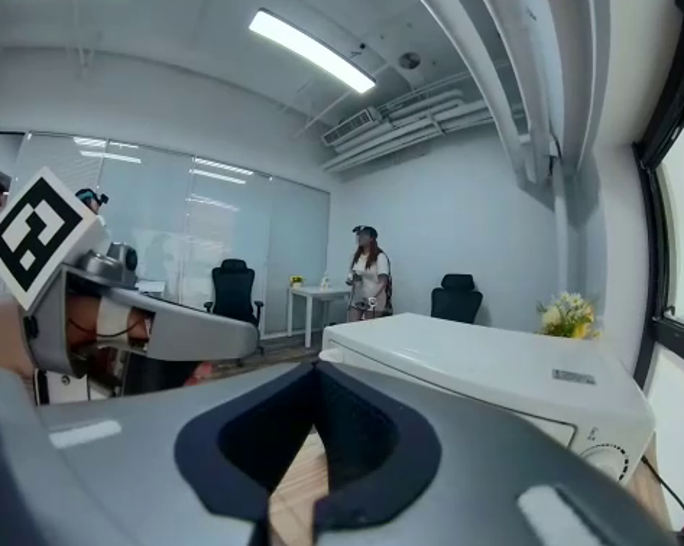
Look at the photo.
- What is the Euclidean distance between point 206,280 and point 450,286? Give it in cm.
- 271.5 cm
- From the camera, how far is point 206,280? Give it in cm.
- 229.2 cm
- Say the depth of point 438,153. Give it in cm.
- 232.6 cm
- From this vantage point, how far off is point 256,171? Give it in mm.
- 2537 mm
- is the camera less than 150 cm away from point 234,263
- nope
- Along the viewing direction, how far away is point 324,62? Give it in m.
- 1.286 m
